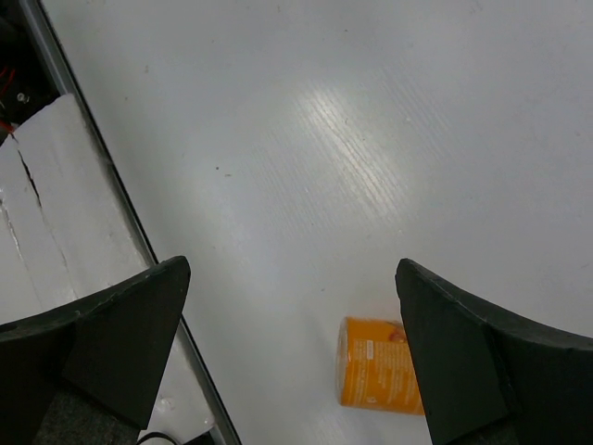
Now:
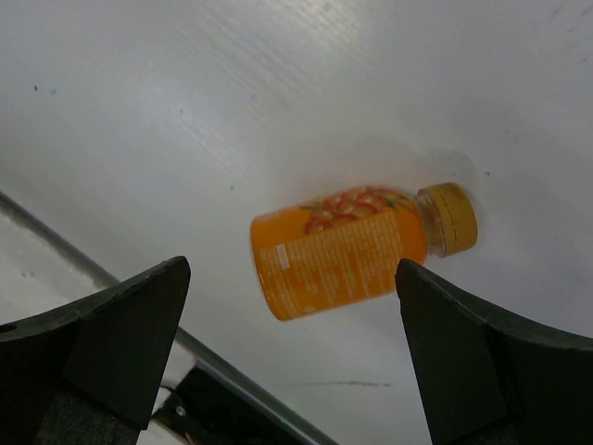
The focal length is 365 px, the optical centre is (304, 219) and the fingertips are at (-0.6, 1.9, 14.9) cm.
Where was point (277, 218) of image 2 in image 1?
[368, 322]
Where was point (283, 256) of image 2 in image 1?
[370, 349]
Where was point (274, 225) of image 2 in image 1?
[366, 326]
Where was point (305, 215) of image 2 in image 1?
[390, 328]
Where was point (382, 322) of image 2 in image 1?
out of view
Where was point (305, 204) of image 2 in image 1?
[389, 321]
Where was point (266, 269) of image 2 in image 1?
[355, 353]
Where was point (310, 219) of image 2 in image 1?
[394, 332]
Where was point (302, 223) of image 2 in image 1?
[388, 332]
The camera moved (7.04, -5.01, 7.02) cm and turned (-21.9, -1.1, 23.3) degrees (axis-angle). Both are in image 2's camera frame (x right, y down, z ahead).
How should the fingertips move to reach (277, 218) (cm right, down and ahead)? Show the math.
Same point in image 1: (368, 322)
Lens distortion: small
Corrected for the turn = (368, 322) rotated by (21.9, 1.1, -23.3) degrees = (381, 149)
Parallax in x = 381 − 277 = 104 px
Pixels from centre = 381 − 304 = 77 px
Depth = (focal length × move right − pixels from centre × move ahead) ÷ parallax = (365 × 7.04 − 77 × 7.02) ÷ 104 = (2569.6 − 540.54) ÷ 104 = 2029.06 ÷ 104 = 19.5 cm
Right of the camera = (x − centre x) × depth ÷ focal length = (277 − 304) × 19.5 ÷ 365 = -1.4 cm
Down from the camera = (y − centre y) × depth ÷ focal length = (218 − 219) × 19.5 ÷ 365 = -0.1 cm
Offset = (right, down, depth) − fingertips = (-1.4, -0.1, 19.5) − (-0.6, 1.9, 14.9) = (-0.8, -2.0, 4.6) cm
Between the fingers? no
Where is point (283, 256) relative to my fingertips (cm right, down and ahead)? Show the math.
Same point in image 1: (370, 349)
Lens distortion: small
Corrected for the turn = (370, 349) rotated by (21.9, 1.1, -23.3) degrees = (391, 172)
Parallax in x = 391 − 283 = 108 px
Pixels from centre = 391 − 304 = 87 px
Depth = (focal length × move right − pixels from centre × move ahead) ÷ parallax = (365 × 7.04 − 87 × 7.02) ÷ 108 = (2569.6 − 610.74) ÷ 108 = 1958.86 ÷ 108 = 18.1 cm
Right of the camera = (x − centre x) × depth ÷ focal length = (283 − 304) × 18.1 ÷ 365 = -1.0 cm
Down from the camera = (y − centre y) × depth ÷ focal length = (256 − 219) × 18.1 ÷ 365 = 1.8 cm
Offset = (right, down, depth) − fingertips = (-1.0, 1.8, 18.1) − (-0.6, 1.9, 14.9) = (-0.4, -0.1, 3.2) cm
Between the fingers? no
